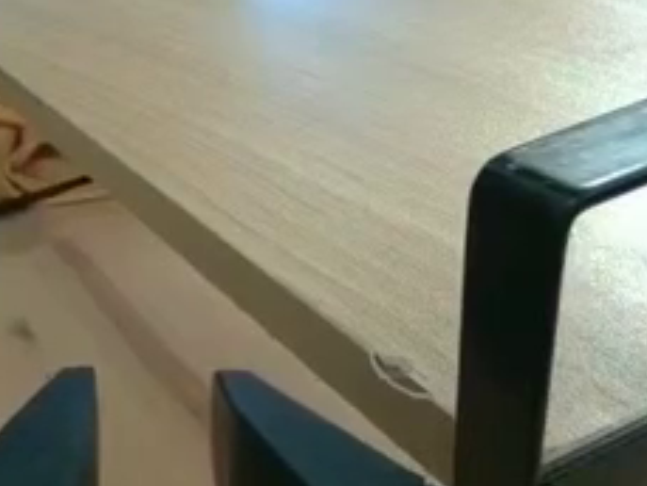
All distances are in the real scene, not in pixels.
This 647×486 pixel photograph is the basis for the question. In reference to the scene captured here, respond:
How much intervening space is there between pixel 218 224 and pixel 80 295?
0.938 ft

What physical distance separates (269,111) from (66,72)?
6.6cm

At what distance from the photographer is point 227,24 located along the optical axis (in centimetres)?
25.2

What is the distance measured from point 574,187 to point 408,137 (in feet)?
0.310

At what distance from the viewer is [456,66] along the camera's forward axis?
0.695ft

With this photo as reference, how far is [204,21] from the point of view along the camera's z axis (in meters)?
0.254

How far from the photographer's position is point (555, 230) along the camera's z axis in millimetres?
88

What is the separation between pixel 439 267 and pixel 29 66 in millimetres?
141

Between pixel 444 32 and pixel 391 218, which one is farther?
pixel 444 32

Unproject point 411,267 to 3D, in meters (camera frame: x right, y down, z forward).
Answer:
(0.012, 0.004, 0.142)

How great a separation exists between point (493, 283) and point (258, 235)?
2.47 inches

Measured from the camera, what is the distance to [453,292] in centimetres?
13.6

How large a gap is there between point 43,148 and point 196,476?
0.267 m

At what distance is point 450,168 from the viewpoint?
169 mm

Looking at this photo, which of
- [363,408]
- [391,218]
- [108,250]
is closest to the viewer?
[363,408]

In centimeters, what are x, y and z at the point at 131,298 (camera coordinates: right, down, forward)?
(-9.0, 2.6, 42.3)

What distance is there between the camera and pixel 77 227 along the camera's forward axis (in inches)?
18.85

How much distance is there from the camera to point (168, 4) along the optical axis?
0.899ft

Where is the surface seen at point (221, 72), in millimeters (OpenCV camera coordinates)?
(-24, -41, 219)

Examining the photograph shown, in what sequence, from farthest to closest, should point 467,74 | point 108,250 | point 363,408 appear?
1. point 108,250
2. point 467,74
3. point 363,408

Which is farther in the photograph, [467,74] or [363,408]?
[467,74]

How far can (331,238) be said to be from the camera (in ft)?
0.492
